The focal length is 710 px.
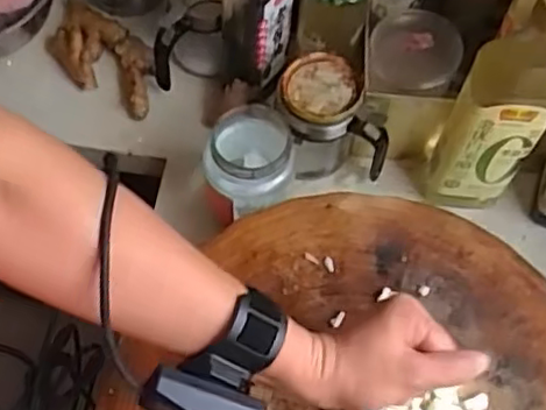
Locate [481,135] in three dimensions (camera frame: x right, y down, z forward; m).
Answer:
(0.167, -0.054, 0.606)

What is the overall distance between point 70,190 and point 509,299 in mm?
374

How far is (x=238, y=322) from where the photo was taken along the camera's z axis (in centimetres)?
40.3

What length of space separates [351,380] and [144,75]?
1.511 ft

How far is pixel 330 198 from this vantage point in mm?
608

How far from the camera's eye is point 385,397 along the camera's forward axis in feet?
1.370

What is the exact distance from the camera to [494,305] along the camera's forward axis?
22.21 inches

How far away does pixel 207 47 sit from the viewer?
2.380 feet

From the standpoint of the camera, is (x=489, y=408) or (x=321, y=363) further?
(x=489, y=408)

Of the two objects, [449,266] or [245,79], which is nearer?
[449,266]

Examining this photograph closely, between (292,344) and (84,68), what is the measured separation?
0.439 meters

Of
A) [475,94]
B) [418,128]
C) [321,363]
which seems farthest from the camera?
[418,128]

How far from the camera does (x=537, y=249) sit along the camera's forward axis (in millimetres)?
700

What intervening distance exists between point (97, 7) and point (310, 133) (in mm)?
319

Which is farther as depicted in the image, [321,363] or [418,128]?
[418,128]

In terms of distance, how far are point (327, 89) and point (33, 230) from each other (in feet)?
1.188

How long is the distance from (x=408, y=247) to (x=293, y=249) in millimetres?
91

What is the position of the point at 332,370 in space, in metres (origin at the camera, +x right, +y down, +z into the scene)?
(0.035, 0.098, 0.417)

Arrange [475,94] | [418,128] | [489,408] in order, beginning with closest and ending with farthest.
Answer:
[489,408] → [475,94] → [418,128]

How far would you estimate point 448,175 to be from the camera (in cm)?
66.2

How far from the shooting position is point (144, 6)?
2.611ft

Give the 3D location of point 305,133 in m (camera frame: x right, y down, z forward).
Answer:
(0.027, -0.061, 0.645)

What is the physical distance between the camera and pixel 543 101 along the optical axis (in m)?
0.562
